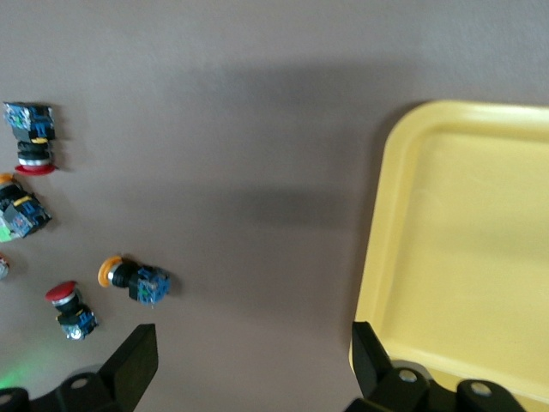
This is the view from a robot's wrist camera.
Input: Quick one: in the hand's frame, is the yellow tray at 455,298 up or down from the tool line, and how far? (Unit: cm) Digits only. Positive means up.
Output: -3.1
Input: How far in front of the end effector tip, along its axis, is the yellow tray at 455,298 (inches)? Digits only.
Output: 4.4
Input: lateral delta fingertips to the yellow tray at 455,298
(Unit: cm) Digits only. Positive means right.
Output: 16.3
